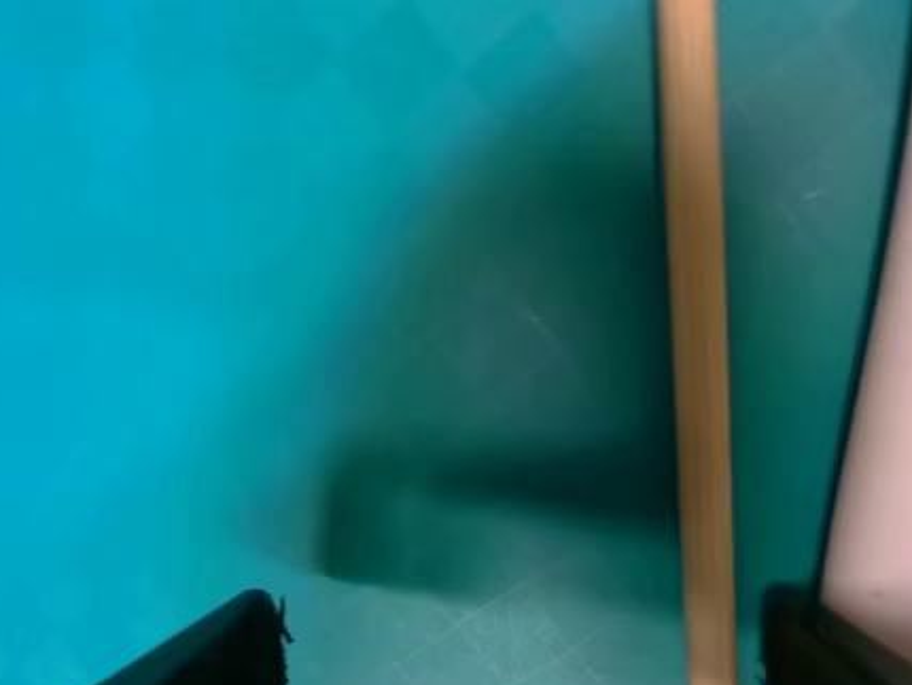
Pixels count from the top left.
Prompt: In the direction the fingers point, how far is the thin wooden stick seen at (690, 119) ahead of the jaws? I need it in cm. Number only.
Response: 2.0

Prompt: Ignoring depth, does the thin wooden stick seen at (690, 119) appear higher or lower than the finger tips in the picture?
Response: Higher.

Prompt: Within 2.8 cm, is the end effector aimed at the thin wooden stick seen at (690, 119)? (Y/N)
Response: N.

